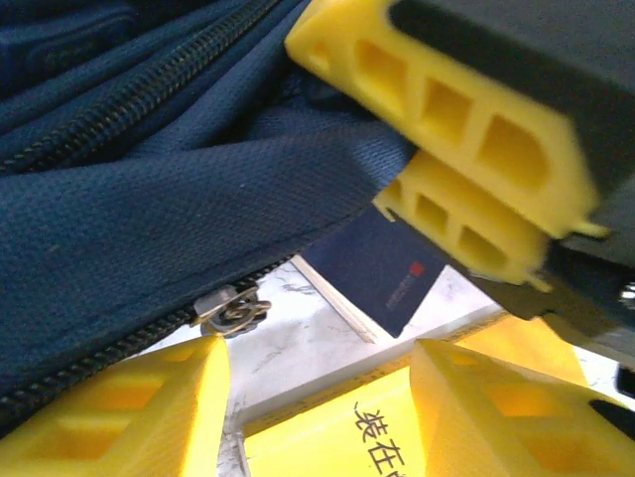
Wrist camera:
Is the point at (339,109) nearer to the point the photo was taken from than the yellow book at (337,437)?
Yes
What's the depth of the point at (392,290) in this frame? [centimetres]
18.9 cm
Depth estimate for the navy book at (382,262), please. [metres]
0.194 m
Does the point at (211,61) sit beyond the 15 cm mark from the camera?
No
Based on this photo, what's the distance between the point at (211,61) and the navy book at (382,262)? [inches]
5.5 in
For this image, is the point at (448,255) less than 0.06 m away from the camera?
No
